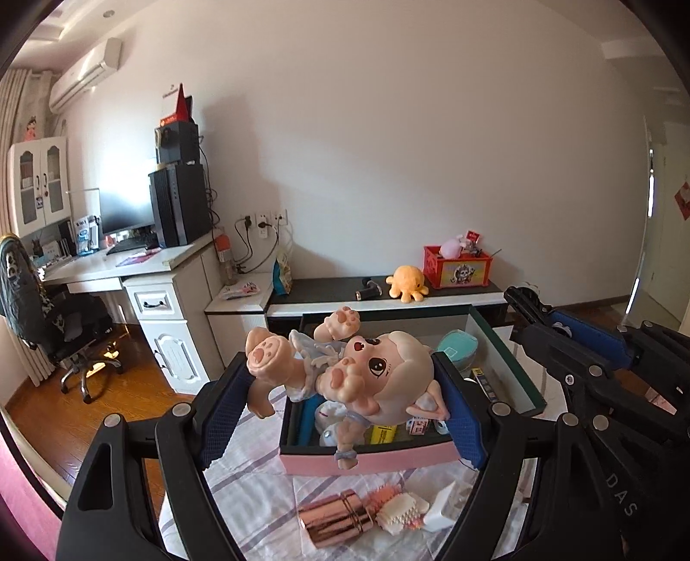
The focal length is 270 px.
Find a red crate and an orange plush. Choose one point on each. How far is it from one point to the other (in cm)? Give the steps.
Red crate: at (463, 271), depth ≈ 124.2 cm
Orange plush: at (406, 281), depth ≈ 117.5 cm
Gap in the image plane ≈ 33.4 cm
Depth gap = 124.2 - 117.5 = 6.7 cm
Distance = √(gap in the image plane² + depth gap²) = √(33.4² + 6.7²) = 34.1 cm
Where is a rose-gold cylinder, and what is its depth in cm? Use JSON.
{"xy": [341, 511], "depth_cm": 15.1}
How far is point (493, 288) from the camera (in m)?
1.24
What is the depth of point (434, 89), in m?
1.07
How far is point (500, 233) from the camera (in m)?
1.37
